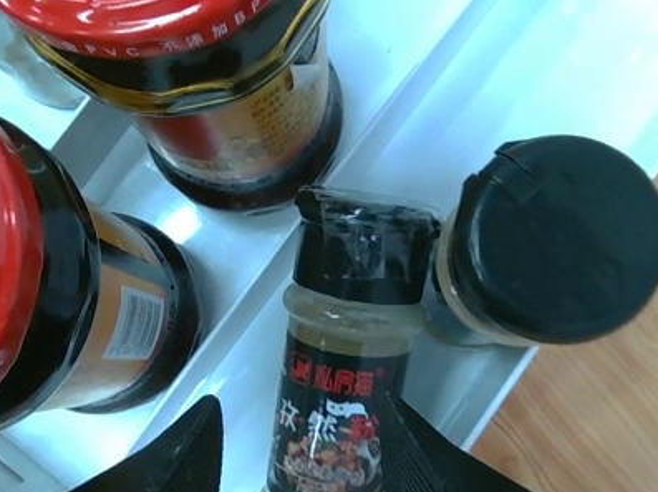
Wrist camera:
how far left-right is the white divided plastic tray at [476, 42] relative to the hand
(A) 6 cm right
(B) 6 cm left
(A) 6 cm right
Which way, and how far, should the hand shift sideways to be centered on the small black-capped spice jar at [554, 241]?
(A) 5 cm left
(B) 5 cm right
(B) 5 cm right
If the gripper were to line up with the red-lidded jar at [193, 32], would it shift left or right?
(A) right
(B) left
(B) left
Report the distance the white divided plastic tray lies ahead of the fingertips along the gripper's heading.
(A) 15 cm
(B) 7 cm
(A) 15 cm
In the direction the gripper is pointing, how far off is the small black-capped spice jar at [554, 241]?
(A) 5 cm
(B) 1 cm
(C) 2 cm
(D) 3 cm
(B) 1 cm
